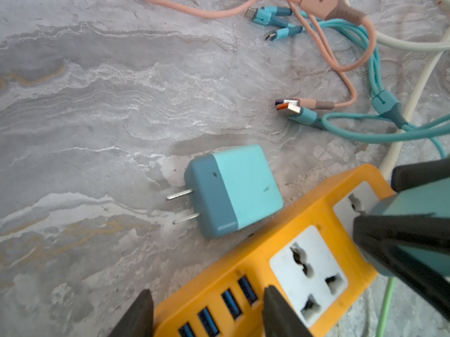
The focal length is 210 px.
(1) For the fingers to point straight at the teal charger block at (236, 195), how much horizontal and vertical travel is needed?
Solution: right by 14mm, up by 30mm
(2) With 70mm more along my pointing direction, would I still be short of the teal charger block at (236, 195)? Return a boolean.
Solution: false
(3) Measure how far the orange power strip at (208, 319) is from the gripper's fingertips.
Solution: 10mm
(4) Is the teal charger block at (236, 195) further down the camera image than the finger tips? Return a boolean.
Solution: false
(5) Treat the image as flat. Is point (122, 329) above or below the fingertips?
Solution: below
